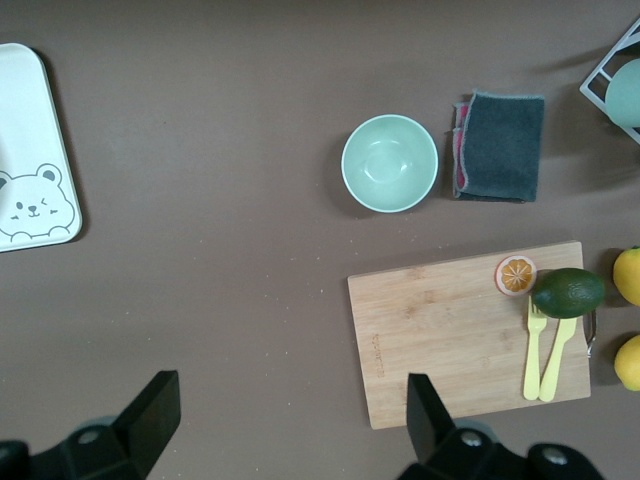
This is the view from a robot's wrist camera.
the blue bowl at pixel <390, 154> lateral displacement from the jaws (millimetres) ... 105 to the right
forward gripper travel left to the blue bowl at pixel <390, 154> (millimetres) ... 369
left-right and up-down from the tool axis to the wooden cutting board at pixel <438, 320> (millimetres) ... 179 to the right, 97 down
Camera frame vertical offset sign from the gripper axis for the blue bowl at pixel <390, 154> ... up
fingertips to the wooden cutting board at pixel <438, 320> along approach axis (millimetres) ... 375
